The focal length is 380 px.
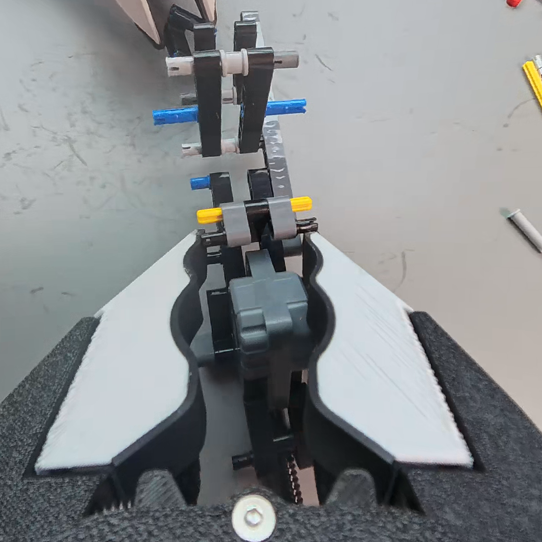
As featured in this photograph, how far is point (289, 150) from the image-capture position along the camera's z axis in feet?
0.649

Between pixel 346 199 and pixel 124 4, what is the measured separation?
0.138m

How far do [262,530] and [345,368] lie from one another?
1.41 inches

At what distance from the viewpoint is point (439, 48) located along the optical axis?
227 millimetres

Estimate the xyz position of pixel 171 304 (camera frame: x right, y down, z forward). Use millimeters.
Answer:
(-25, 8, 96)

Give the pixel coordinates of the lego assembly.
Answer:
(235, 108)

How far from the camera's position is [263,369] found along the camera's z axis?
118 millimetres

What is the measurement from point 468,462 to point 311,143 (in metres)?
0.168

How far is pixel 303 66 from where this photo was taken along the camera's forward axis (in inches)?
8.45

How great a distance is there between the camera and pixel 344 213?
0.190m

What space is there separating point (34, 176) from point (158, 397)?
15.9 centimetres

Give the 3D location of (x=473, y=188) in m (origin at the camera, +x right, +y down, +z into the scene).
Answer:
(0.104, -0.043, 0.200)

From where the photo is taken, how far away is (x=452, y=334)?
0.176 meters

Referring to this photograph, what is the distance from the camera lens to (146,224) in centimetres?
17.9

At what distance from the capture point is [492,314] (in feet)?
0.592
